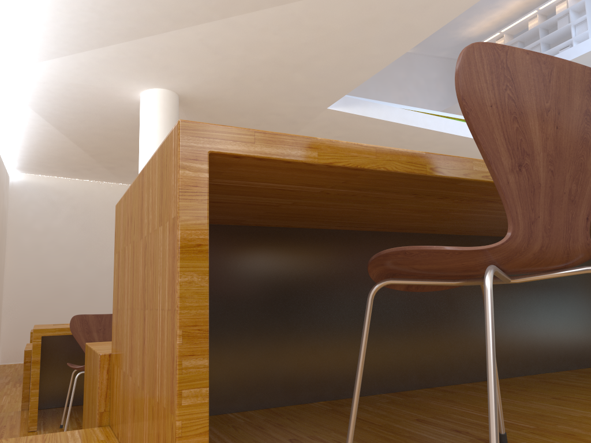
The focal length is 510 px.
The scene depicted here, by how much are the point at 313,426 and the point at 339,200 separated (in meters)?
0.59

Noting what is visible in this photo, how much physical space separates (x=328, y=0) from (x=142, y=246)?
3885 millimetres

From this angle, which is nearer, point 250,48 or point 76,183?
point 250,48

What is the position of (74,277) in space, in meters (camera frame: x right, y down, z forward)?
(-3.90, 0.98, 9.05)

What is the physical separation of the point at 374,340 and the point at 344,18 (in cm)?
364

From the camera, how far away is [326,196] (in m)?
1.18

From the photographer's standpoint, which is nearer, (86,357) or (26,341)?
(86,357)

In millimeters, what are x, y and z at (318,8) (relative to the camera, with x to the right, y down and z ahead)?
(198, -1854, 4449)

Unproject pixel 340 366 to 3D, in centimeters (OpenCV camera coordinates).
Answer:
(15, 48, 168)

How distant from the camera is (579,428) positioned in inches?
48.1

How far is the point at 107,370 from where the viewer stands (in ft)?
4.59

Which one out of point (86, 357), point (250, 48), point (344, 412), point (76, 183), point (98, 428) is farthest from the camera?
point (76, 183)

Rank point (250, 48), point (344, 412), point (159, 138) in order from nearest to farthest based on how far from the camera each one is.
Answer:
point (344, 412), point (250, 48), point (159, 138)

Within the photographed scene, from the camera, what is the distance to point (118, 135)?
707 cm

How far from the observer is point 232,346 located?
5.01 feet

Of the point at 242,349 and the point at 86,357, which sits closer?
the point at 242,349

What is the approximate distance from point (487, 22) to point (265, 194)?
1281 cm

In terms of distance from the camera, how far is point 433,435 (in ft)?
3.92

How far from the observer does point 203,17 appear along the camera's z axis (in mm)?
4452

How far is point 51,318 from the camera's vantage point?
346 inches

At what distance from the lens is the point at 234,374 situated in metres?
1.52

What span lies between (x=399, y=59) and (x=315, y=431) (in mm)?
13088

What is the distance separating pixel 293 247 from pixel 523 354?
1.09 metres
